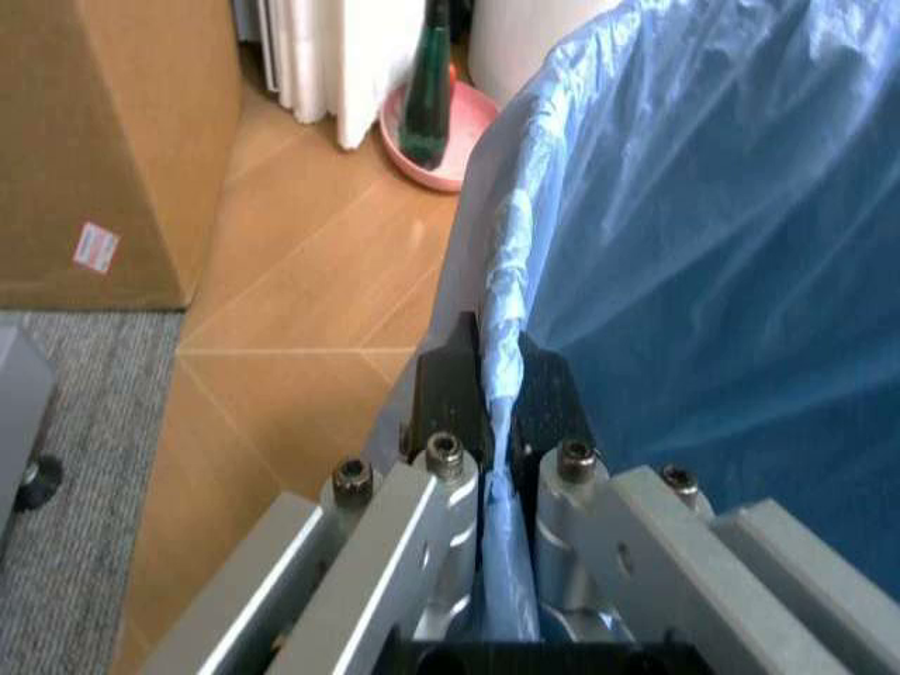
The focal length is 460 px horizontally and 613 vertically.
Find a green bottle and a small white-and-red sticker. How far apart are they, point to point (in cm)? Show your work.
Green bottle: pixel (426, 106), depth ≈ 65.2 cm
Small white-and-red sticker: pixel (94, 249), depth ≈ 45.5 cm
Offset in the image plane ≈ 37.4 cm
Depth offset = 65.2 - 45.5 = 19.7 cm
Distance = √(offset in the image plane² + depth offset²) = √(37.4² + 19.7²) = 42.3 cm
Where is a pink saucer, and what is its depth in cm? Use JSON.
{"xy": [473, 111], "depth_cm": 78.7}
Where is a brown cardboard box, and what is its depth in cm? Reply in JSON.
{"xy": [120, 90], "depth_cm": 37.4}
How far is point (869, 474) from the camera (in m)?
0.20
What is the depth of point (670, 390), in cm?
24.7
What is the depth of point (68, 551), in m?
0.40
